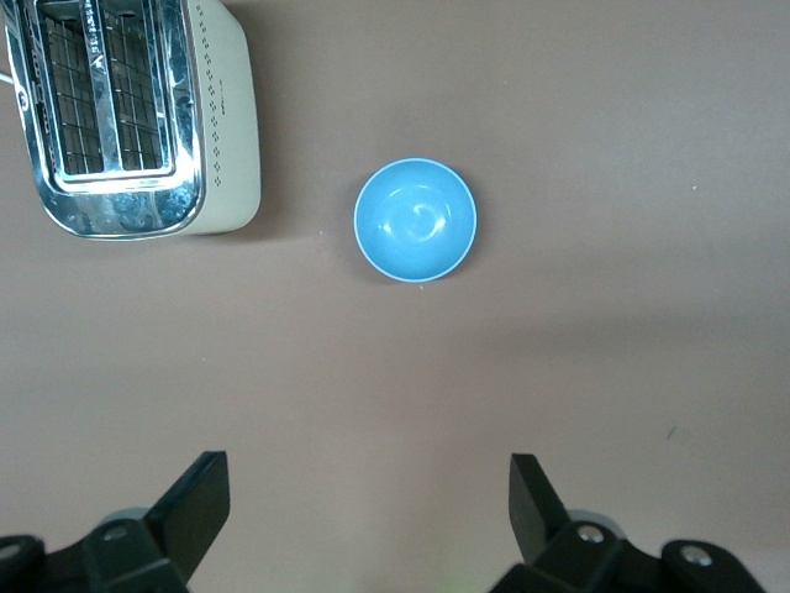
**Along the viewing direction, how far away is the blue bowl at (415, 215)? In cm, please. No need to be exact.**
56 cm

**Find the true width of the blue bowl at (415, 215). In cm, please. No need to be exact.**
14 cm

